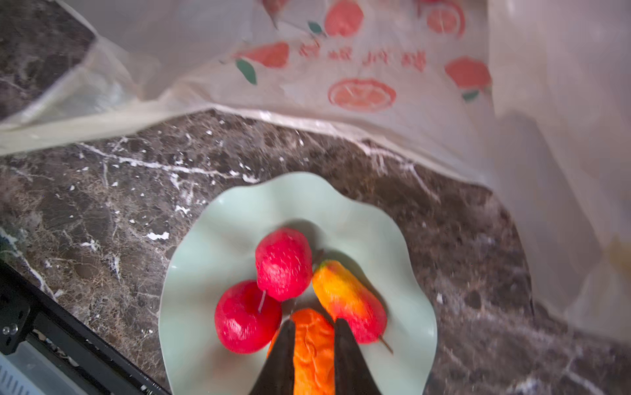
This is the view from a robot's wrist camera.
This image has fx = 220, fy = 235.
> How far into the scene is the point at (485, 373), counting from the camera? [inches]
8.3in
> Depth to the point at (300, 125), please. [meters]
0.262m
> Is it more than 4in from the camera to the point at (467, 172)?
Yes
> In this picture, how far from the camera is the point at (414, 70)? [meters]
0.246m
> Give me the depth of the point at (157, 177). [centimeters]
28.4cm
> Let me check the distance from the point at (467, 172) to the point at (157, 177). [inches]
14.3in
